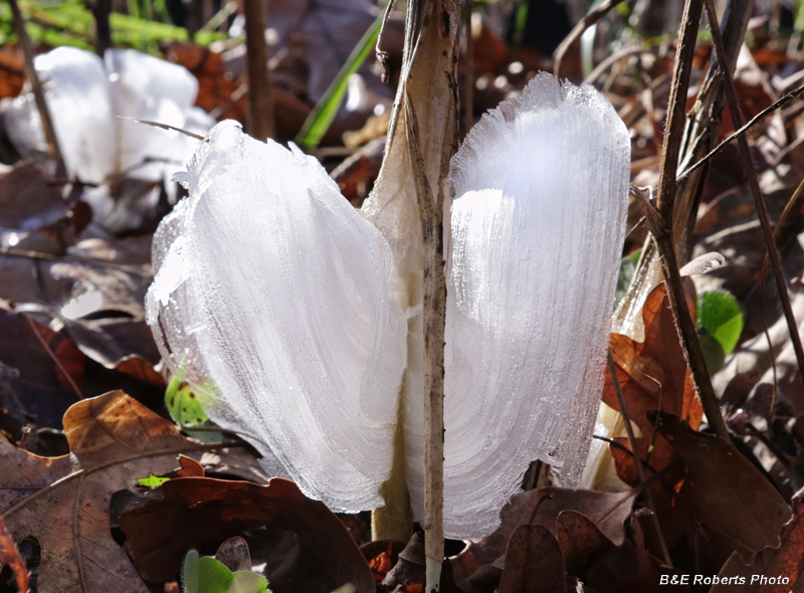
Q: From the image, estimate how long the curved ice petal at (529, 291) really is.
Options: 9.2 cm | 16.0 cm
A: 9.2 cm
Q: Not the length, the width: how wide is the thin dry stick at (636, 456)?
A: 0.2 cm.
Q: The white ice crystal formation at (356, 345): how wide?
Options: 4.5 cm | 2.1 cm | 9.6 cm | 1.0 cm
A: 9.6 cm
